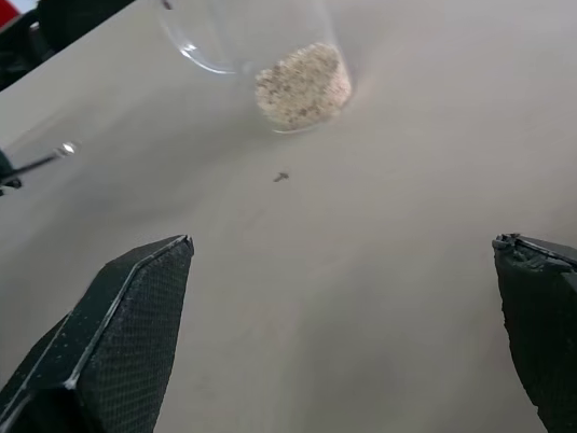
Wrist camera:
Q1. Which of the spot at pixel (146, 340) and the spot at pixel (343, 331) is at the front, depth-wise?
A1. That would be the spot at pixel (146, 340).

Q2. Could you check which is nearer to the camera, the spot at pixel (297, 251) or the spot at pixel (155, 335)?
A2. The spot at pixel (155, 335).

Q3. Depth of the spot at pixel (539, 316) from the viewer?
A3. I'd say 7.6 centimeters.

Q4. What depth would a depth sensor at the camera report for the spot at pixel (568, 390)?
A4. The depth is 6.8 centimeters.

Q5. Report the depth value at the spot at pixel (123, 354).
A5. Depth: 6.5 centimeters.

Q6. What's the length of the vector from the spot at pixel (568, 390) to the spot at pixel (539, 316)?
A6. Straight line: 1.3 centimeters.

